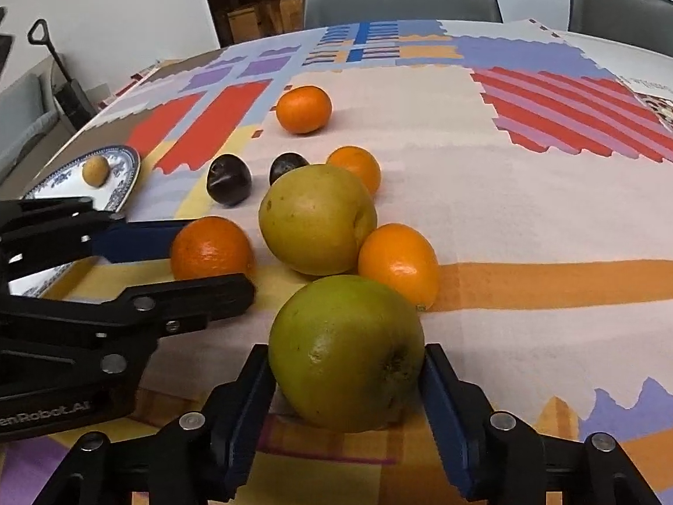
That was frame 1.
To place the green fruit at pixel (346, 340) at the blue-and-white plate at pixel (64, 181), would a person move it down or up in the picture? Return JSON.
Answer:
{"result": "up"}
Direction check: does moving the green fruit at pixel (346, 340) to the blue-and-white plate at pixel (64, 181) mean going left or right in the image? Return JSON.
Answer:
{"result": "left"}
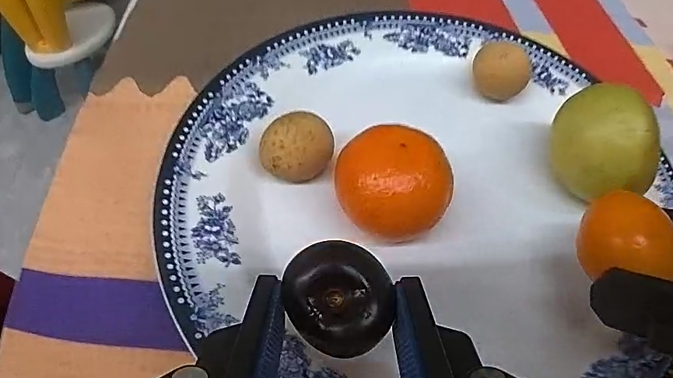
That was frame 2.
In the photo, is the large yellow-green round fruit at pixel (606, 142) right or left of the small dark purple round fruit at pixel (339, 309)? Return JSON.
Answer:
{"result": "right"}
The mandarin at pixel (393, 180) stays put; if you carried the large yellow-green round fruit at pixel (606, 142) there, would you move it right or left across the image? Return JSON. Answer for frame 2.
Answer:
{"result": "left"}
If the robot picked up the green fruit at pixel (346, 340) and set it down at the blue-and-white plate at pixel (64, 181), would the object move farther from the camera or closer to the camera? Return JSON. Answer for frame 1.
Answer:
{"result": "farther"}
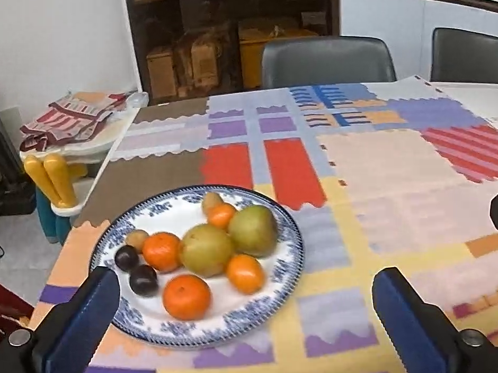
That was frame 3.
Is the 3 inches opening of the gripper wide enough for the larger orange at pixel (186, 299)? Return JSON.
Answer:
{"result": true}
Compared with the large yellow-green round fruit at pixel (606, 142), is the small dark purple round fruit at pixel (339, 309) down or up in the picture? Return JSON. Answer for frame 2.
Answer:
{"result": "down"}
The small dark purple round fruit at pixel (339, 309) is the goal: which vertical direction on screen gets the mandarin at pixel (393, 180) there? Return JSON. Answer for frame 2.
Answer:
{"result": "down"}
